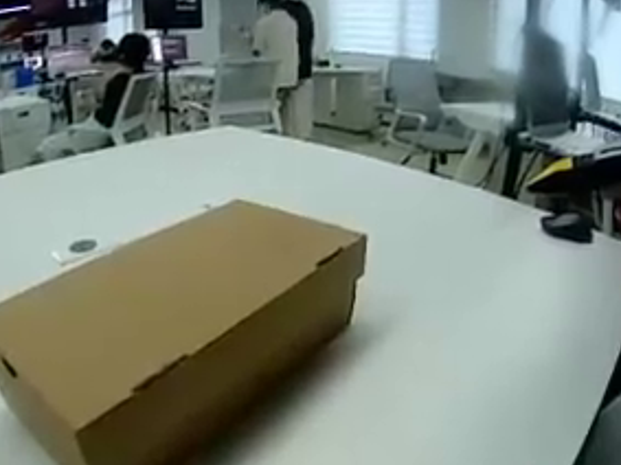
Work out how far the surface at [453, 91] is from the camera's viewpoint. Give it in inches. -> Somewhere near 173.9in.
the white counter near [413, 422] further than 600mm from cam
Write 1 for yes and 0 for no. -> 0
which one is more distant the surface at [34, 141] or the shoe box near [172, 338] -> That would be the surface at [34, 141].
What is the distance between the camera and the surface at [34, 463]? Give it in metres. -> Close to 0.253m.
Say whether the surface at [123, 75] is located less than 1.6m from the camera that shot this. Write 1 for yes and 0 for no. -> 0
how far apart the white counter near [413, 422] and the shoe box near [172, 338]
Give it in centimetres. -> ~19.1cm
